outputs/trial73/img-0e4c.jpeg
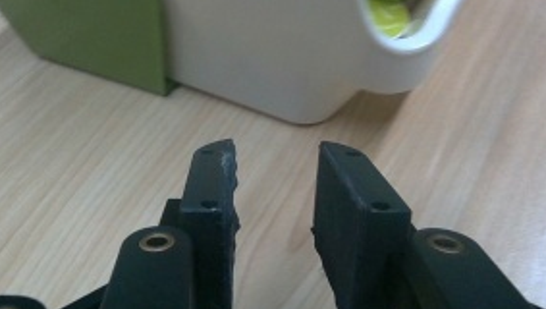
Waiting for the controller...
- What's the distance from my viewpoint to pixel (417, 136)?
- 17.9 centimeters
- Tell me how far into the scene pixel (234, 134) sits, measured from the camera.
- 19.8 centimeters
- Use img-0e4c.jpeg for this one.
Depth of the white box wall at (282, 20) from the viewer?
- 14.1 centimeters
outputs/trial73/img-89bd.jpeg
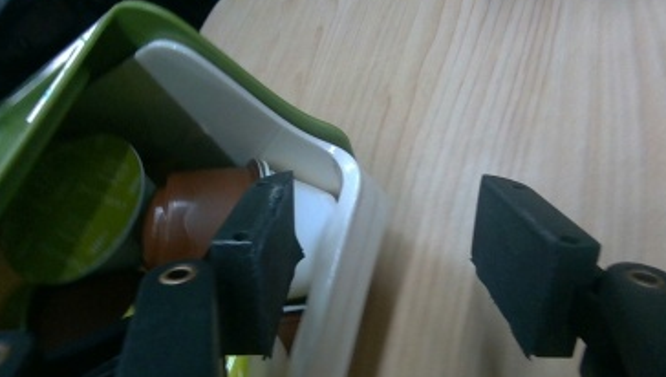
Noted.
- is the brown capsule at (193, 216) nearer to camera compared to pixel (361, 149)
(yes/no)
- yes
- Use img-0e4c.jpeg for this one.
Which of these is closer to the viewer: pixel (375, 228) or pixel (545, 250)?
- pixel (375, 228)
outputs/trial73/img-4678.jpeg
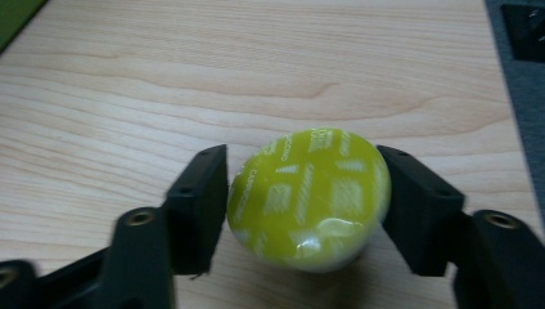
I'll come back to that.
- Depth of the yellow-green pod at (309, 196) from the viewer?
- 7.7 centimeters
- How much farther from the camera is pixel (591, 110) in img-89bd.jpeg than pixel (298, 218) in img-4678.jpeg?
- 7.4 centimeters
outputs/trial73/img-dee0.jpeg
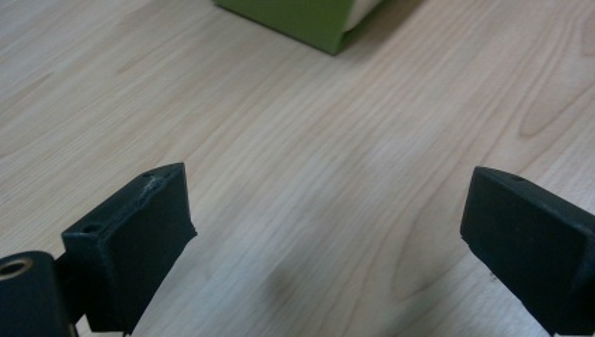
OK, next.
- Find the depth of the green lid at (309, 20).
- 16.6 centimeters
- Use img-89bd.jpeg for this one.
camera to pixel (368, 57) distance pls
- 25.7 centimeters
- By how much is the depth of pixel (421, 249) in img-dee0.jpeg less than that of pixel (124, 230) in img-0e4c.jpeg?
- 5.9 centimeters
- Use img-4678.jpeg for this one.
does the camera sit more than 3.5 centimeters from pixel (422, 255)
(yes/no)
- yes
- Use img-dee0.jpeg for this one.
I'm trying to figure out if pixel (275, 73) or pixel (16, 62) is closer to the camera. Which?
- pixel (275, 73)
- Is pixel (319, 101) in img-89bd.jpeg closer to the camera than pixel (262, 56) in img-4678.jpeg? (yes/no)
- no
